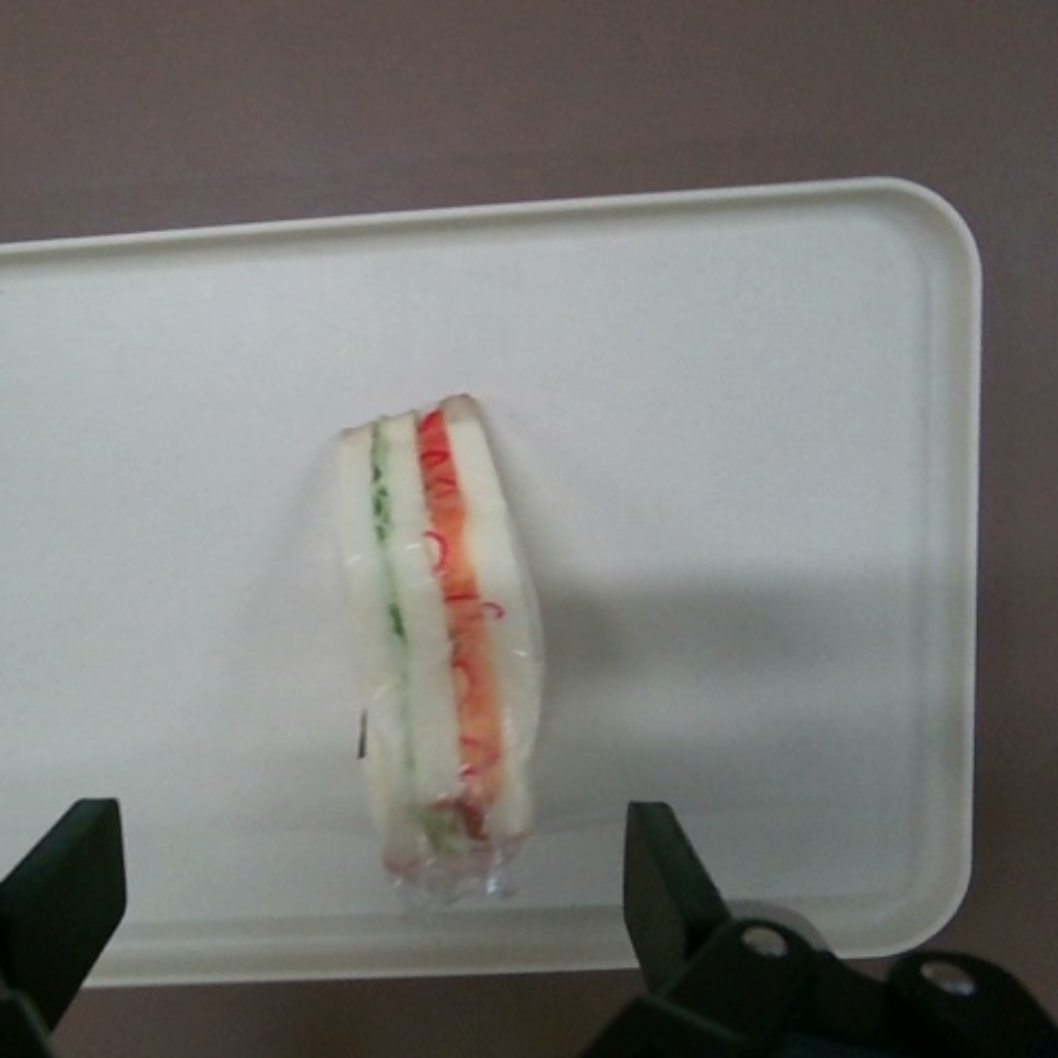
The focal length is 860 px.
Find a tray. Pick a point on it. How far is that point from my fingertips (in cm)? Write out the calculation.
Where the fingertips would meet: pixel (381, 814), depth ≈ 16.3 cm
Tray: pixel (65, 441), depth ≈ 29.8 cm
Ahead = object depth - fingertip depth = 29.8 - 16.3 = 13.5 cm
Right of the fingertips ≈ -12.1 cm
Down from the fingertips ≈ -8.7 cm
Total distance = sqrt(ahead^2 + right^2 + down^2) = sqrt(13.5^2 + (-12.1)^2 + (-8.7)^2) = 20.1 cm
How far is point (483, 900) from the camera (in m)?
0.315
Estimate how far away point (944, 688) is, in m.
0.297
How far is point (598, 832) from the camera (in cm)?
31.0
